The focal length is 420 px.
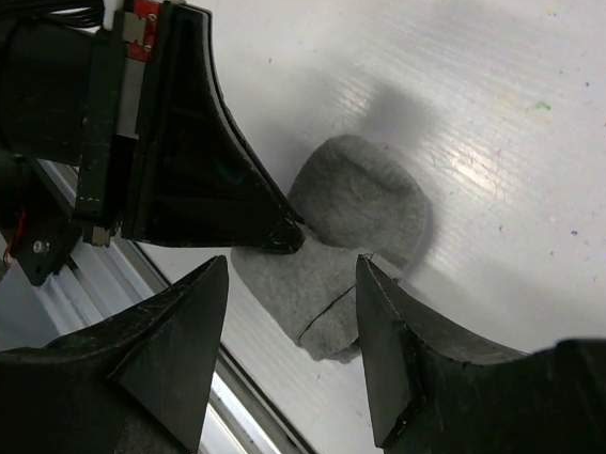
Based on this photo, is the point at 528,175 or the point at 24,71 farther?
the point at 528,175

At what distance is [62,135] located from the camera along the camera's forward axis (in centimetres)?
16.0

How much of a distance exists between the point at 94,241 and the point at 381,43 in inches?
7.45

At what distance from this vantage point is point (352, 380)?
227 mm

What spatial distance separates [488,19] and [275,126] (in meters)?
0.136

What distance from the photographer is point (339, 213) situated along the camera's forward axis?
0.233 metres

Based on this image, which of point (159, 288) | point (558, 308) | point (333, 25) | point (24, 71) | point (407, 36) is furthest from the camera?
point (159, 288)

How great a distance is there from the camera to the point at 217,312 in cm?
13.6

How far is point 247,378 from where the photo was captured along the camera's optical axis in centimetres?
25.7

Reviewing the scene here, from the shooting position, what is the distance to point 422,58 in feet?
0.760

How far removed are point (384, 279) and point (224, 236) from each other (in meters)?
0.106

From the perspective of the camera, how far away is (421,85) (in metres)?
0.230

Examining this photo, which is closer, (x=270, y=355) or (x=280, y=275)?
(x=280, y=275)

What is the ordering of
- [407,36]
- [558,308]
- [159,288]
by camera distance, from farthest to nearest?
1. [159,288]
2. [407,36]
3. [558,308]

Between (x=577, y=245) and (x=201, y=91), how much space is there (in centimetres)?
17.6

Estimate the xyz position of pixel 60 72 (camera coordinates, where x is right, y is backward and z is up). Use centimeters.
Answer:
(-9.0, -15.3, 5.7)

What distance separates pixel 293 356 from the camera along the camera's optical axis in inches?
9.61

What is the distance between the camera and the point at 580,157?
0.190 metres

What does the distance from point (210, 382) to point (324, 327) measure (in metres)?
0.084

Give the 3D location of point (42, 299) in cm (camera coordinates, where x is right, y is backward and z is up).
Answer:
(-21.8, -35.0, -6.1)

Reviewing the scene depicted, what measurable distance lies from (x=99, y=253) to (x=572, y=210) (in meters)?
0.317

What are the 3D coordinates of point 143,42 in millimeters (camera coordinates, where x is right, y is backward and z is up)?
(-56, -145, 65)

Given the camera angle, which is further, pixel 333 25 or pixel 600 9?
pixel 333 25
